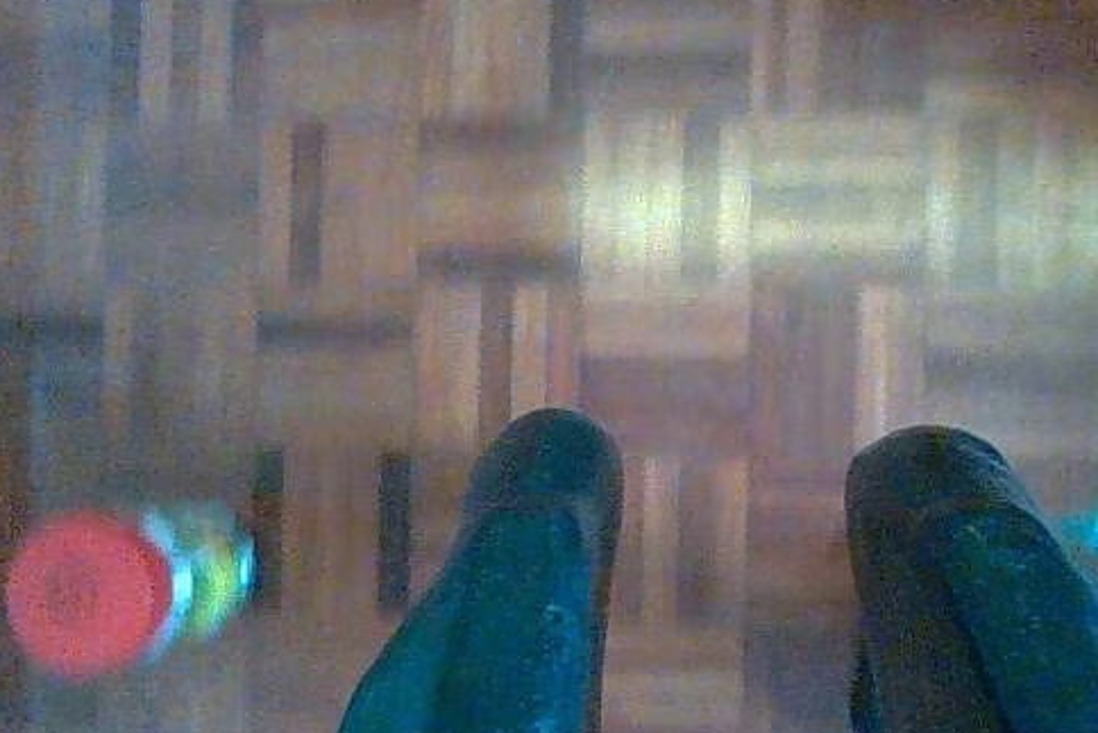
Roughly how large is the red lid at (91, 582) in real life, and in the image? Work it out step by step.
Physical size ~ 9.4 cm
Edge pixels: (49, 668), (123, 520)
Size in the image = sqrt((123 - 49)**2 + (668 - 520)**2) = 165 px
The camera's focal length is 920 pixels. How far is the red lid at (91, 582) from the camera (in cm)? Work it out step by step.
Depth = focal length * physical size / size in the image = 920 * 9.4 / 165 = 52.4 cm
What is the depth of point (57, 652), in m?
0.55
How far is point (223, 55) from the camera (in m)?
0.69
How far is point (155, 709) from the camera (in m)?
0.68
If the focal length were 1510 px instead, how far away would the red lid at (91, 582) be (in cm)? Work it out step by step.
Depth = focal length * physical size / size in the image = 1510 * 9.4 / 165 = 86.0 cm
